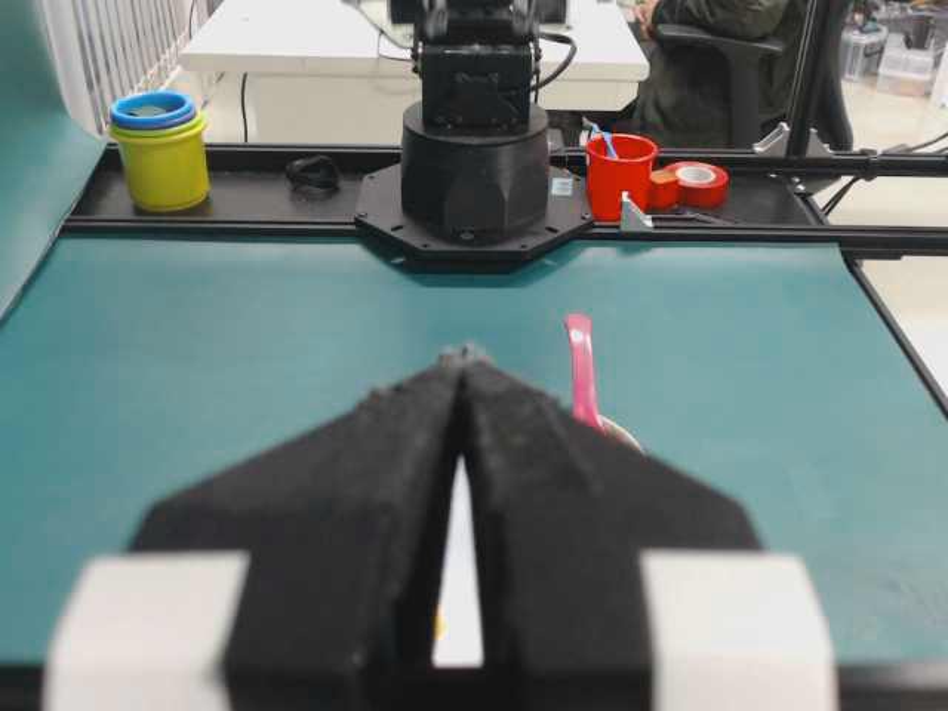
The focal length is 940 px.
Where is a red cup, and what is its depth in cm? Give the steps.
Location: (621, 174)
Opposite edges: (587, 178), (649, 178)
Apparent size = 649 - 587 = 62 px
Real size ≈ 5.4 cm
Distance = focal length · real size / apparent size = 940 · 5.4 / 62 = 81.9 cm
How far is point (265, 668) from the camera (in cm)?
5.7
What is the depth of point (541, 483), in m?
0.07
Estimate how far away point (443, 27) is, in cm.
69.9
